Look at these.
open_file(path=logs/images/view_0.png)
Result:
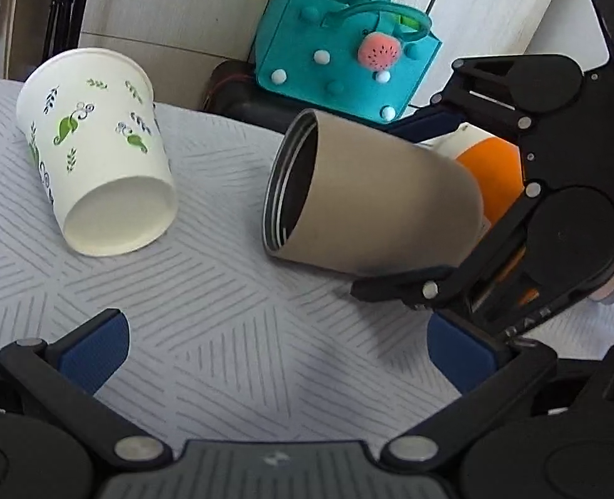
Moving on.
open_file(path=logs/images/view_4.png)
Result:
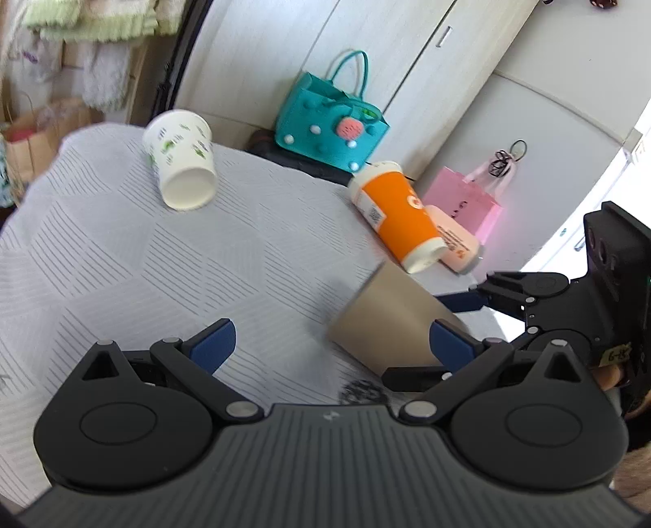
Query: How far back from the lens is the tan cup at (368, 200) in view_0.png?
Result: 209 millimeters.
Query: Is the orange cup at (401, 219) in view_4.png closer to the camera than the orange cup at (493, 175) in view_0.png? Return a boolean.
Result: False
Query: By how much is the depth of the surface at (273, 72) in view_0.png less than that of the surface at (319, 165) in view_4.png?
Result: 150 millimeters.
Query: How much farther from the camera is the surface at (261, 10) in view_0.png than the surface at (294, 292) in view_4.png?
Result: 566 millimeters.
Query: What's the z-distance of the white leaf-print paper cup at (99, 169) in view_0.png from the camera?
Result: 164 millimeters.
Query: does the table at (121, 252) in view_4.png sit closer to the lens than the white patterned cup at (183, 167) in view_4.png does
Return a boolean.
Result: True
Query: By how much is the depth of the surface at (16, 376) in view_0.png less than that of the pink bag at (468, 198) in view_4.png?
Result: 910 millimeters.
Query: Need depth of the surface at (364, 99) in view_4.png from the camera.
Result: 969 millimeters.
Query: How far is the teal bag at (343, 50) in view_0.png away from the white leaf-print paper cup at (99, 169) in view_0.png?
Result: 652 millimeters.
